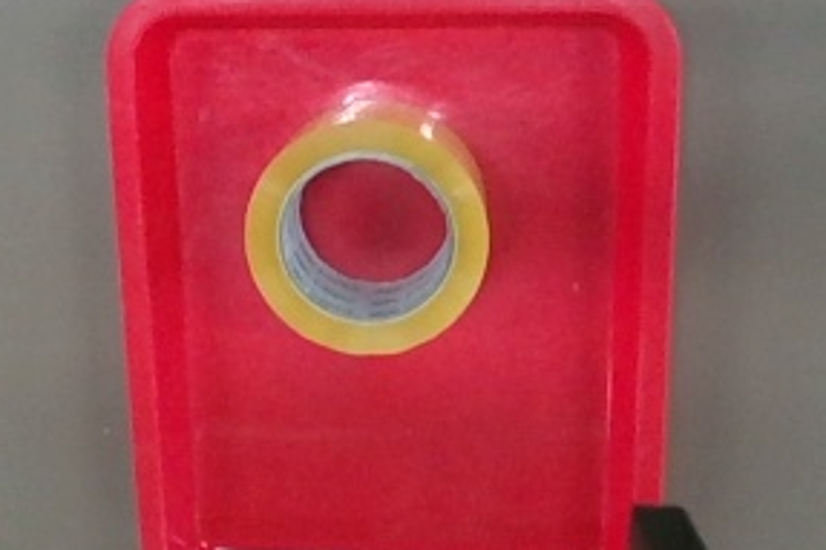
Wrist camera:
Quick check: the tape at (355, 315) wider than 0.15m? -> Nope.
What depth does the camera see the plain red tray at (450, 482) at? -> From the viewpoint of this photo, the plain red tray at (450, 482) is 0.585m away.
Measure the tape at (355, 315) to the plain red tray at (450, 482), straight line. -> As the crow flies, the tape at (355, 315) to the plain red tray at (450, 482) is 0.127m.
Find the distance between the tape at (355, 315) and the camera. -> From the viewpoint of this photo, the tape at (355, 315) is 0.522m away.
